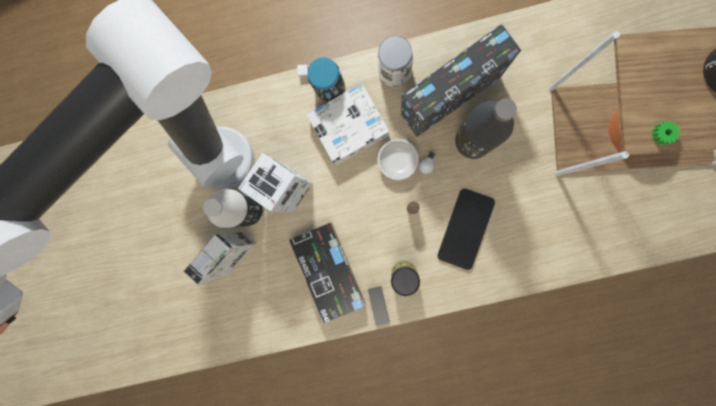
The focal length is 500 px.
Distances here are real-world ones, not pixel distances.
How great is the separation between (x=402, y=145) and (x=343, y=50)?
76.0 centimetres

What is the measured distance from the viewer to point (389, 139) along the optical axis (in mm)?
1042

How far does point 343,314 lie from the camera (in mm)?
1002

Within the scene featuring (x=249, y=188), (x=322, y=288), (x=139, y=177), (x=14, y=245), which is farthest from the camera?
(x=139, y=177)

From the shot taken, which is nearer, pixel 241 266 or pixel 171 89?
pixel 171 89

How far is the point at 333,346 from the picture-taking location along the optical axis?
1641 millimetres

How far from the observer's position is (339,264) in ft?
3.298

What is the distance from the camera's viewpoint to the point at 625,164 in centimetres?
99.6

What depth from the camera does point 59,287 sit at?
1085 millimetres

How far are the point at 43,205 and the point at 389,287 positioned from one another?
636 millimetres

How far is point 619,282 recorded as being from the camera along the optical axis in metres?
1.581

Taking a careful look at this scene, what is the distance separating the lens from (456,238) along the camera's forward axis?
1018 millimetres

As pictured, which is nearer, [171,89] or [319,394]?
[171,89]

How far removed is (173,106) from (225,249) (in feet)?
1.109

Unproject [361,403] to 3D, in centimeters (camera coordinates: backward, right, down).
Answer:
(-162.9, 1.2, 64.8)

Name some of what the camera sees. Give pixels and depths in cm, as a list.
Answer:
- box (458, 80): 86.5 cm
- bulb (427, 163): 100.7 cm
- jar (326, 79): 95.2 cm

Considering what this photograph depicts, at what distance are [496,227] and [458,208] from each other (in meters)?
0.084

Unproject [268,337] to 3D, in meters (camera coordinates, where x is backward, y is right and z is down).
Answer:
(-1.049, -0.187, 0.280)
